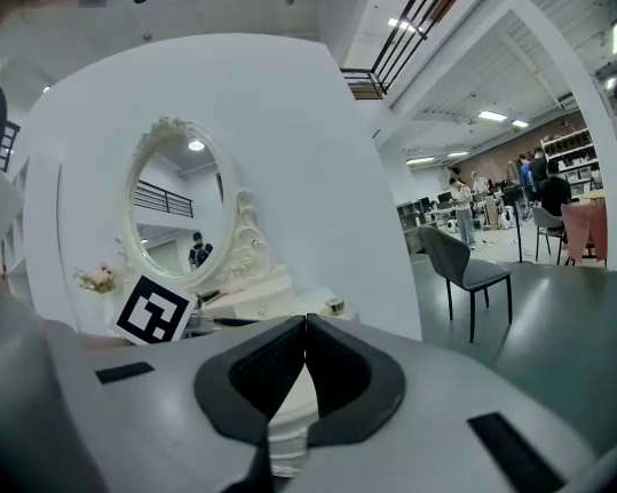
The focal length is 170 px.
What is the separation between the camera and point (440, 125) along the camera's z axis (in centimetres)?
247.7

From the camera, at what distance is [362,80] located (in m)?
2.211

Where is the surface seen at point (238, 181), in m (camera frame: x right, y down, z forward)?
(-0.249, -0.229, 0.561)

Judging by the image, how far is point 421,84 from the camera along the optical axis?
57.40 inches

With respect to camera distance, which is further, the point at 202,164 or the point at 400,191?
the point at 400,191

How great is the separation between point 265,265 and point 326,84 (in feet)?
2.847

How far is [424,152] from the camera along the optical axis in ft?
11.692

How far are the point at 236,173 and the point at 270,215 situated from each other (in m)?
0.208

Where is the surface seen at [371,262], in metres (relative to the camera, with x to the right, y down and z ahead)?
(0.250, 0.066, 0.669)

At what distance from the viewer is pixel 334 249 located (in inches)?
25.41

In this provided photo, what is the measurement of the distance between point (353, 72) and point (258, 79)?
118.84 inches

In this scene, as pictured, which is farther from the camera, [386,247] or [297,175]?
[386,247]

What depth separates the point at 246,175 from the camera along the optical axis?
585 mm

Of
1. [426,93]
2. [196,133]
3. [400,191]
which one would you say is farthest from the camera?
[400,191]

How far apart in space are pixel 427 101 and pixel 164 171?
316.6 centimetres

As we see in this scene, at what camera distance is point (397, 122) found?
2260 mm

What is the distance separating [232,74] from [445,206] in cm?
494.7

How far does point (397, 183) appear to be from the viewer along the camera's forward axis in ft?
11.311

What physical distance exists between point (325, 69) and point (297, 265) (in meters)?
0.968

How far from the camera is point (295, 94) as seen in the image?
0.595 meters

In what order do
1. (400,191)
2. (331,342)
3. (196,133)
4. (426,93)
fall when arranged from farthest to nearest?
(400,191)
(426,93)
(196,133)
(331,342)

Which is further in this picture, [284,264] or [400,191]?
[400,191]

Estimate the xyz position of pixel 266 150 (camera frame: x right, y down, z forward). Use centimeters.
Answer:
(-16.3, -36.6, 59.1)
